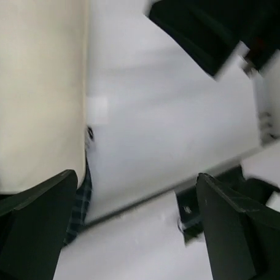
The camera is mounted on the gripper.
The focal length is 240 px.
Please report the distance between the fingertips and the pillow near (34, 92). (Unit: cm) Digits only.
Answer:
19.6
